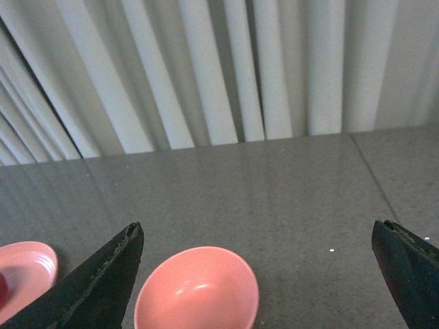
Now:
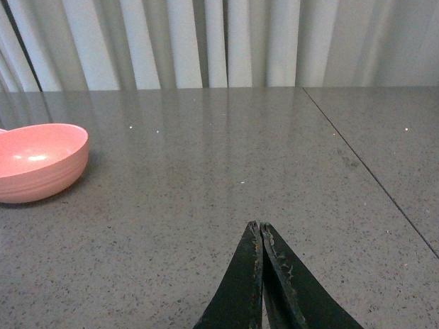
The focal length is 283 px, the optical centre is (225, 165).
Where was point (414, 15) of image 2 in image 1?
out of view
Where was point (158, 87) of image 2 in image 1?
[192, 146]
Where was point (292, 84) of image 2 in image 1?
[338, 131]
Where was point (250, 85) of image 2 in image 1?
[290, 135]
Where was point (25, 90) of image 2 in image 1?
[67, 158]
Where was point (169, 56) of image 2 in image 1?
[201, 113]
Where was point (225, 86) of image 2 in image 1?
[262, 139]
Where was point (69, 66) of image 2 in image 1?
[105, 131]
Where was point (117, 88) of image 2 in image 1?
[151, 149]
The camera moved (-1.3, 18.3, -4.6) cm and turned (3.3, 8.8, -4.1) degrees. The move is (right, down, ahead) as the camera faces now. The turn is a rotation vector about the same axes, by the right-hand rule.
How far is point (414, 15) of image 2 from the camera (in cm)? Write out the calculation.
Same point in image 1: out of view, so can't triangulate
Estimated depth: about 65.0 cm
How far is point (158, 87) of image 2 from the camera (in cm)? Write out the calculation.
Same point in image 1: (192, 146)
Lens distortion: small
With the camera's turn undone = (192, 146) rotated by (-3.3, -8.8, 4.1) degrees = (148, 158)
Shift in y = 158 - 87 = 71 px
Pixels from centre = 158 - 165 = -7 px
Depth = (focal length * move down - pixels from centre * move ahead) / shift = (283 * 18.3 - (-7) * (-4.6)) / 71 = (5178.9 - 32.2) / 71 = 5146.7 / 71 = 72.5 cm
